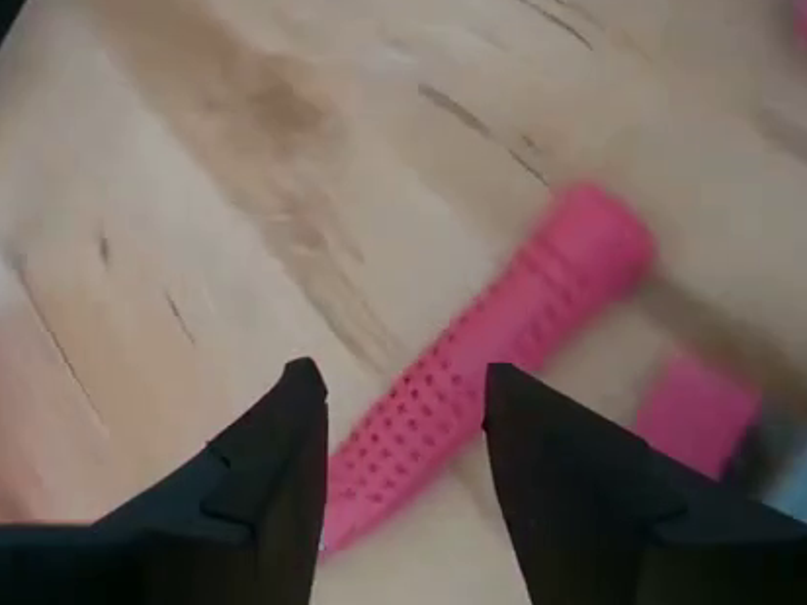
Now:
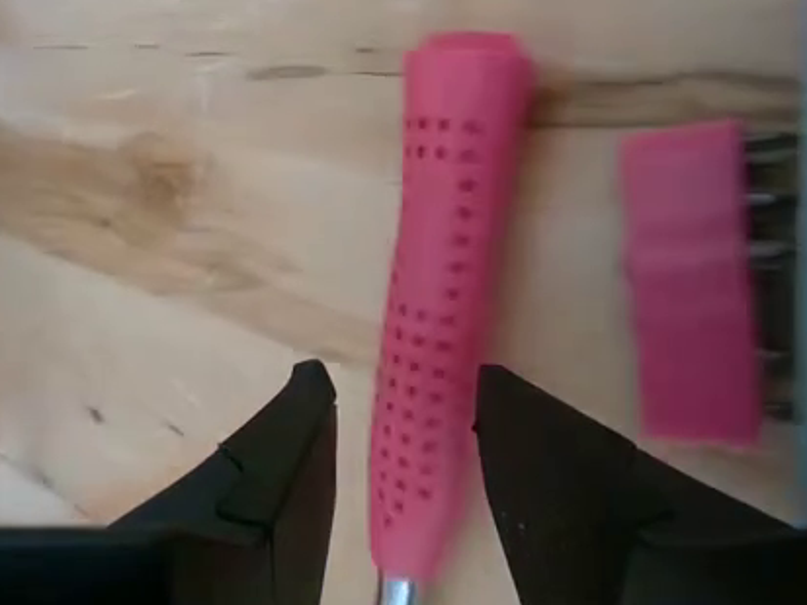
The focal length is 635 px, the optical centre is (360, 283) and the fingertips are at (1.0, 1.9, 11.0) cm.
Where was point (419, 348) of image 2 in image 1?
[438, 400]
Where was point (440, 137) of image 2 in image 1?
[554, 268]
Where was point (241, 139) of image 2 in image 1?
[379, 127]
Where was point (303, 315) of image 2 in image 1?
[346, 299]
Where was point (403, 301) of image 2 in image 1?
[448, 360]
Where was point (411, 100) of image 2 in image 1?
[549, 225]
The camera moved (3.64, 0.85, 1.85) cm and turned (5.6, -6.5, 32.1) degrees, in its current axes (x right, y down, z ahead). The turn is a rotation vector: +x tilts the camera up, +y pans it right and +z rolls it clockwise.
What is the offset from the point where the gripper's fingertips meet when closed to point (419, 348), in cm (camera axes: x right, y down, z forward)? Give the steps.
In image 1: (438, 400)
Lens distortion: small
With the camera's turn undone = (438, 400) rotated by (-5.6, 6.5, -32.1) degrees = (582, 383)
Parallax in x = 582 - 419 = 163 px
Pixels from centre = 582 - 360 = 222 px
Depth = (focal length × move right - pixels from centre × move ahead) / parallax = (635 × 3.64 - 222 × 1.85) / 163 = (2311.4 - 410.7) / 163 = 1900.7 / 163 = 11.7 cm
Right of the camera = (x - centre x) × depth / focal length = (419 - 360) × 11.7 / 635 = 1.1 cm
Down from the camera = (y - centre y) × depth / focal length = (348 - 283) × 11.7 / 635 = 1.2 cm
Offset = (right, down, depth) - fingertips = (1.1, 1.2, 11.7) - (1.0, 1.9, 11.0) = (0.1, -0.7, 0.7) cm
Would the fingertips close on that exact spot? maybe
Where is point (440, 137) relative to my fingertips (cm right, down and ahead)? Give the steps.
In image 1: (554, 268)
Lens distortion: small
With the camera's turn undone = (554, 268) rotated by (-5.6, 6.5, -32.1) degrees = (608, 203)
Parallax in x = 608 - 440 = 168 px
Pixels from centre = 608 - 360 = 248 px
Depth = (focal length × move right - pixels from centre × move ahead) / parallax = (635 × 3.64 - 248 × 1.85) / 168 = (2311.4 - 458.8) / 168 = 1852.6 / 168 = 11.0 cm
Right of the camera = (x - centre x) × depth / focal length = (440 - 360) × 11.0 / 635 = 1.4 cm
Down from the camera = (y - centre y) × depth / focal length = (137 - 283) × 11.0 / 635 = -2.5 cm
Offset = (right, down, depth) - fingertips = (1.4, -2.5, 11.0) - (1.0, 1.9, 11.0) = (0.4, -4.4, 0.0) cm
Would the fingertips close on that exact spot? no
